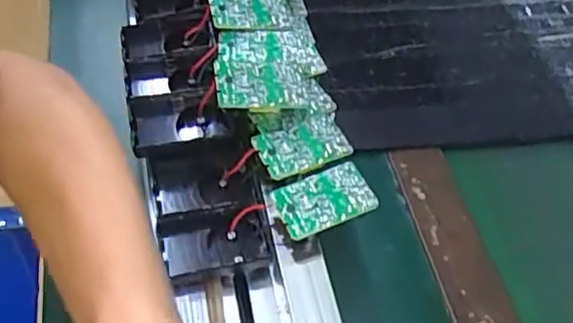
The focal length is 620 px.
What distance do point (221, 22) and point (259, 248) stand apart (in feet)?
0.57

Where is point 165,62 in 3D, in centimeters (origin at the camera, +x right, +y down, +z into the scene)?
(-9.3, -7.6, 47.4)

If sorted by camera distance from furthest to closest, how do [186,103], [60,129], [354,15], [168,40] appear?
[354,15] → [168,40] → [186,103] → [60,129]

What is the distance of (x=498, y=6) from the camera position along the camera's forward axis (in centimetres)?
69.3

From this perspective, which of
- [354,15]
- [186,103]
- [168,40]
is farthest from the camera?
[354,15]

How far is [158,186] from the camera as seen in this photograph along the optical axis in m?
0.44

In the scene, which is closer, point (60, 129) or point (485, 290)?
point (60, 129)

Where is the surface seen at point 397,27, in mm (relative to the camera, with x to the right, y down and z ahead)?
(113, -138, 653)

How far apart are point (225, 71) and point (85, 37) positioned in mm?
499

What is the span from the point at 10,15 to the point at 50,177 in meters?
0.50

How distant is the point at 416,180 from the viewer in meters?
0.54

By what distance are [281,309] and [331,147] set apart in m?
0.12

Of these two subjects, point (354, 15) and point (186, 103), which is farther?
point (354, 15)

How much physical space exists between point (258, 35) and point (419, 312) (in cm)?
23.6

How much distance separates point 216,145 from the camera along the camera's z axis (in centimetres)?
43.4

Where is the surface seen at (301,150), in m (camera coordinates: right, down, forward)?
(0.010, -0.007, 0.434)

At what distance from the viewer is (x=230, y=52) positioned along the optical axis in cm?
45.2

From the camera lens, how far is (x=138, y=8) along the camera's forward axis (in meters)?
0.52

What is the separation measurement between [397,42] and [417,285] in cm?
25.9

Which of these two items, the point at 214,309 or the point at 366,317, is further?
the point at 366,317

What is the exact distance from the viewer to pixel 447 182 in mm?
541

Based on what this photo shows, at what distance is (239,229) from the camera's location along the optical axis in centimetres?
42.0

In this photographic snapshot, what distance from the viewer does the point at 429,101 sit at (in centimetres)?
59.6
